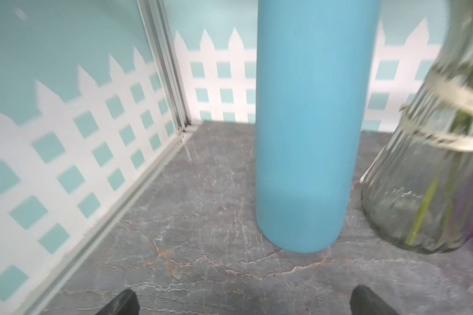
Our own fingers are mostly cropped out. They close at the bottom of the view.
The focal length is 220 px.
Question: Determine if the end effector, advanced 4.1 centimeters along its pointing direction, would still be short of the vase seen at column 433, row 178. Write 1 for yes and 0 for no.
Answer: 1

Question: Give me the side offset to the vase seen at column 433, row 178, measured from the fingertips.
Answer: right by 15.0 centimeters

